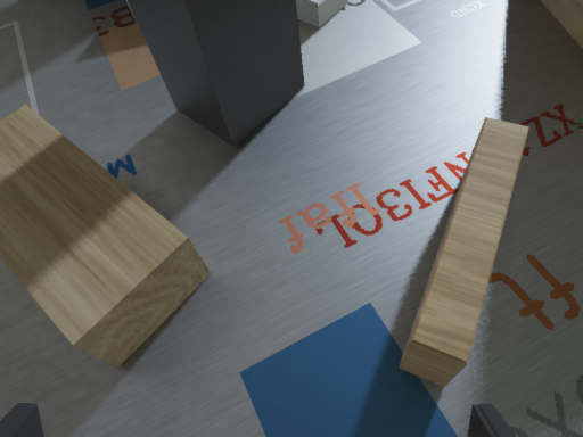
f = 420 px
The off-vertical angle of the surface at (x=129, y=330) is 0 deg.
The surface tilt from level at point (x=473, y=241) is 0 deg.
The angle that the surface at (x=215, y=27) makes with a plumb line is 0 deg.
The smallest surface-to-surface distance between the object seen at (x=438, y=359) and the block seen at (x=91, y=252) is 8.9 cm.
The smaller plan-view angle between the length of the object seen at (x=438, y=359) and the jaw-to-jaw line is 64 deg.
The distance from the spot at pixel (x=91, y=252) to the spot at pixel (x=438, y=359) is 13.2 cm.
